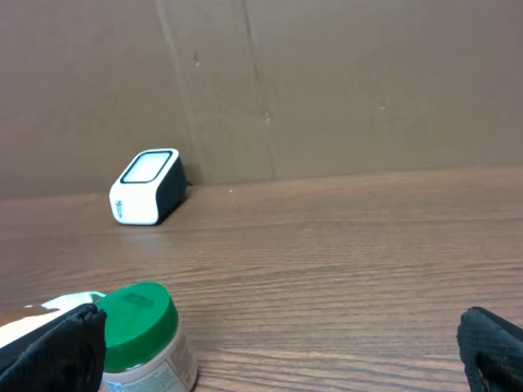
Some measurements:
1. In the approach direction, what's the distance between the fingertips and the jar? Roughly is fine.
102 millimeters.
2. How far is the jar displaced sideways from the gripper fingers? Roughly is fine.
99 millimeters left.
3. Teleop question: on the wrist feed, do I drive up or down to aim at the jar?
Down.
